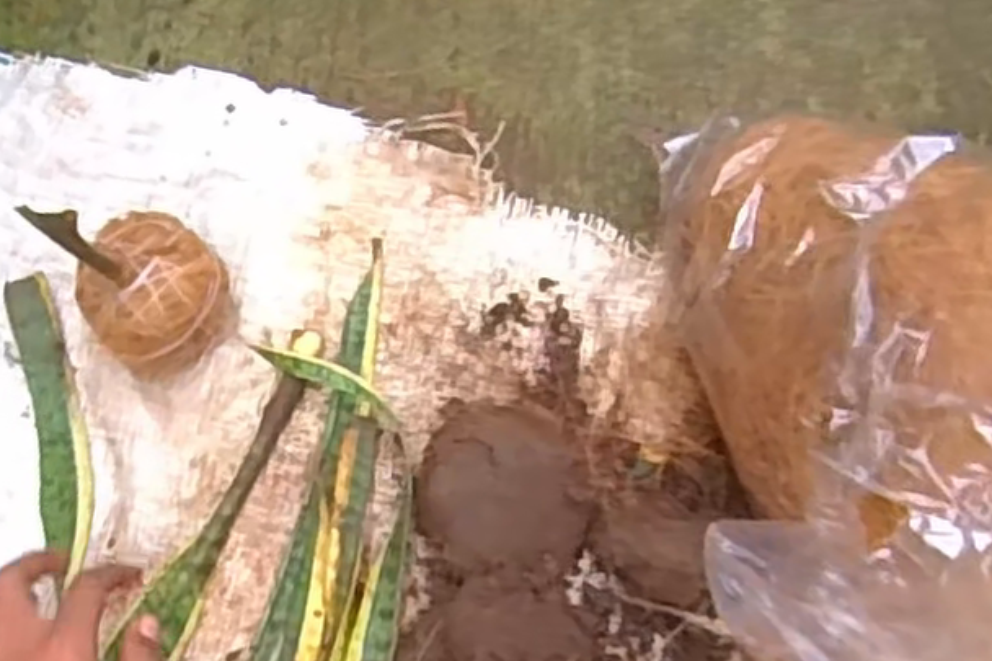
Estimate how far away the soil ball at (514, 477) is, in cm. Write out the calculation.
Edge pixels: (417, 490), (591, 490)
Real span ≈ 10.1 cm
Span in the image = 591 - 417 = 174 px
Focal length ≈ 1100 px
Depth = focal length * real span / span in the image = 1100 * 10.1 / 174 = 63.9 cm
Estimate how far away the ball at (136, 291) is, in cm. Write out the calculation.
Edge pixels: (65, 210), (168, 376)
Real span ≈ 11.5 cm
Span in the image = sqrt((168 - 65)^2 + (376 - 210)^2) = 195 px
Depth = focal length * real span / span in the image = 1100 * 11.5 / 195 = 64.9 cm
